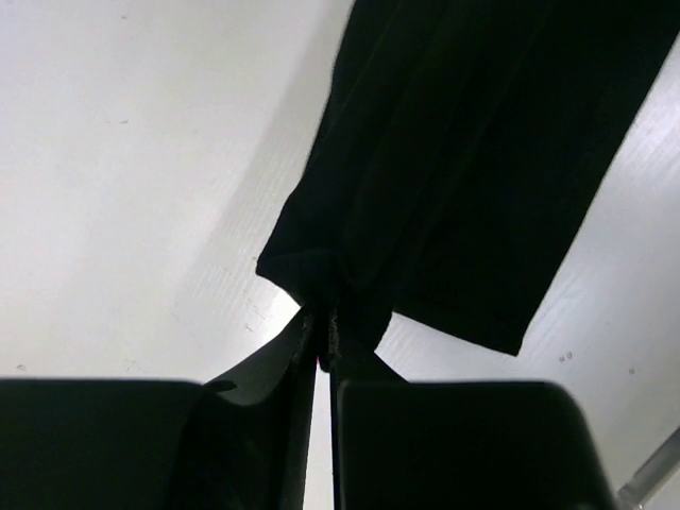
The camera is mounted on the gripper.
Q: Would you say the point at (556, 371) or the point at (143, 415) is farther from the camera? Reply in plain English.
A: Between the point at (556, 371) and the point at (143, 415), the more distant from the lens is the point at (556, 371).
Q: Give me the range from the camera to the point at (551, 145). Reply in plain English.
A: Along the camera's viewing axis, the point at (551, 145) is 23.8 centimeters out.
Q: From where this photo was taken, how far away is the point at (213, 353)? Reply in plain English.
A: Along the camera's viewing axis, the point at (213, 353) is 29.9 centimeters out.
Q: Which of the two, the point at (56, 205) or the point at (679, 300), is further from the camera? Reply in plain English.
A: Between the point at (56, 205) and the point at (679, 300), the object deeper in the scene is the point at (56, 205).
Q: Under 20 centimeters from the camera, the point at (533, 121)? Return a boolean.
A: False
